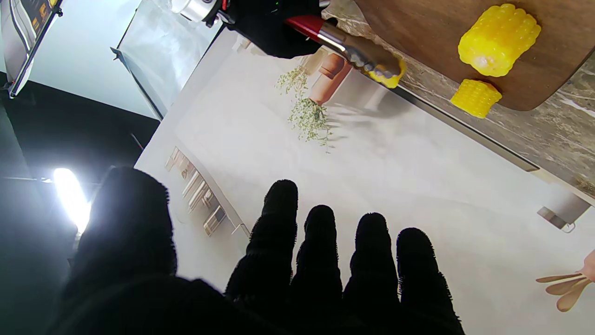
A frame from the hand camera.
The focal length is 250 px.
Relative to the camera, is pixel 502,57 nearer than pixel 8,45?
Yes
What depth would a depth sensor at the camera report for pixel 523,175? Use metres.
0.540 m.
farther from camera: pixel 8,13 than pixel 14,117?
No
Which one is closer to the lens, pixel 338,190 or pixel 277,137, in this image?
Pixel 338,190 sits closer.
